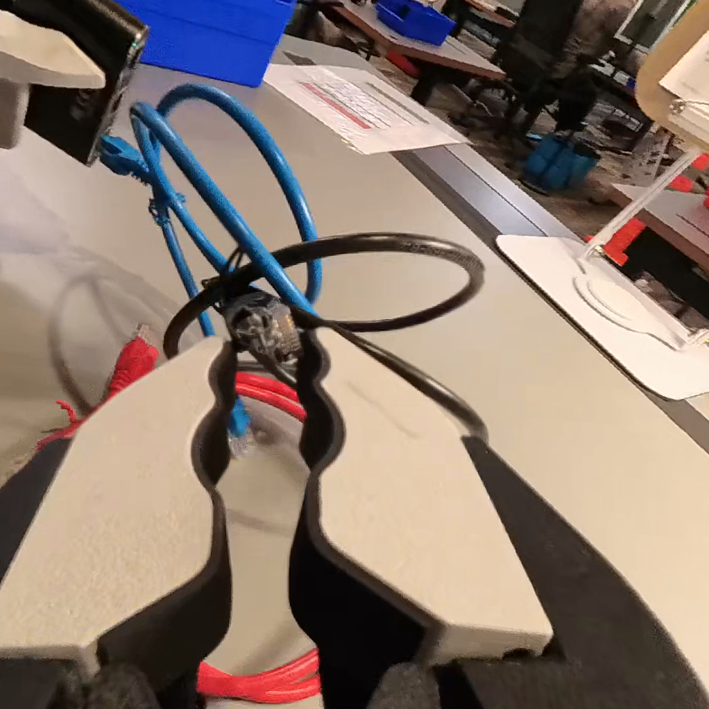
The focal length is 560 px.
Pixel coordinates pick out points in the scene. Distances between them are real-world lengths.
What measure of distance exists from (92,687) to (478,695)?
0.135 feet

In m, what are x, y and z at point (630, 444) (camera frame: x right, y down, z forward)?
(0.191, 0.067, 0.429)

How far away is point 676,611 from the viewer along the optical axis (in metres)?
0.323

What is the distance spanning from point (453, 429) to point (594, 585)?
0.107 ft

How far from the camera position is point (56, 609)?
2.41 inches

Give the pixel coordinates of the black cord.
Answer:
(393,243)

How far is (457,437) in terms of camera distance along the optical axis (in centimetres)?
9.8

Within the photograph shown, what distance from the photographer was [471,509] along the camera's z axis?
83mm

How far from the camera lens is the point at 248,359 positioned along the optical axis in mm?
314

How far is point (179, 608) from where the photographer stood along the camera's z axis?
2.53 inches

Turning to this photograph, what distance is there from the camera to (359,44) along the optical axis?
108.99 inches

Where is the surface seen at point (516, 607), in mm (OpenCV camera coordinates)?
(19, 31, 69)

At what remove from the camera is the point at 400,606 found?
0.067 m
